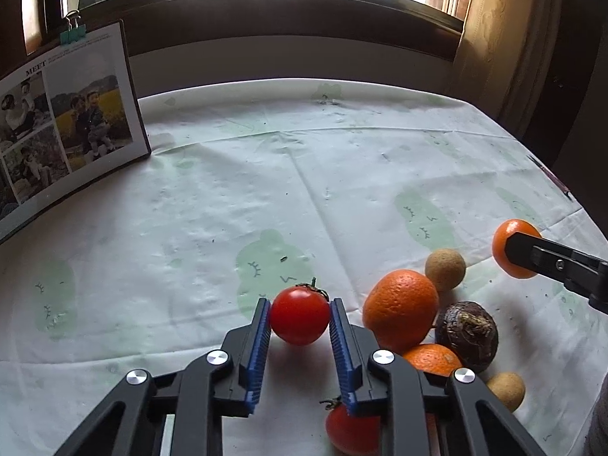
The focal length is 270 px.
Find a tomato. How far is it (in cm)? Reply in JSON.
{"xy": [299, 315], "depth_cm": 11.2}
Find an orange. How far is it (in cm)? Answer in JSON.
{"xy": [401, 305], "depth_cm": 10.7}
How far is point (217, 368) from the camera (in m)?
0.073
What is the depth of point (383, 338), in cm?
11.0
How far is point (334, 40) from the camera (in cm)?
50.7
